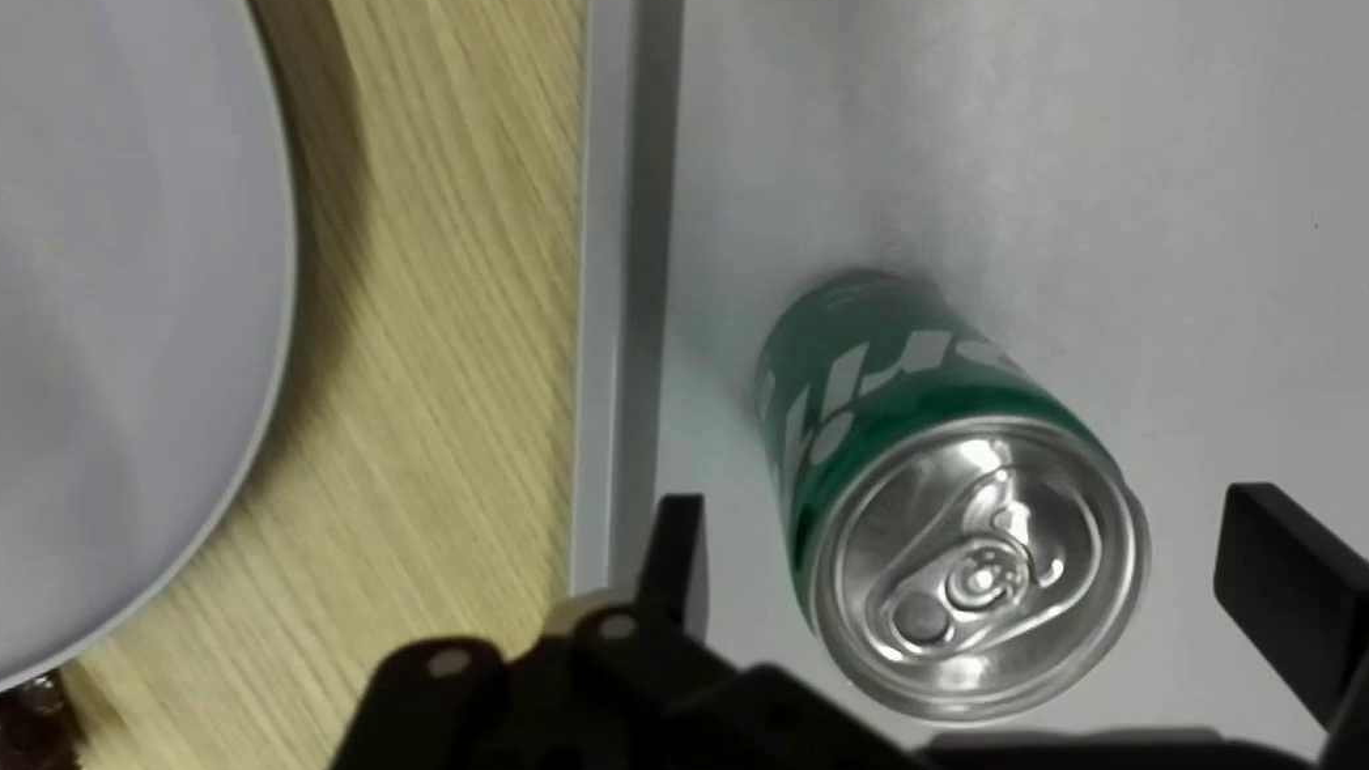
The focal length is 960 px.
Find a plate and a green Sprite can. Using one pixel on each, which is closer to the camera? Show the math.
Plate: pixel (84, 285), depth ~ 22.1 cm
Green Sprite can: pixel (927, 484), depth ~ 14.6 cm
Compare the depths: 14.6 < 22.1
Answer: green Sprite can
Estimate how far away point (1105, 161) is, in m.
0.238
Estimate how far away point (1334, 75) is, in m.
0.236
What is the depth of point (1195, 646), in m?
0.287
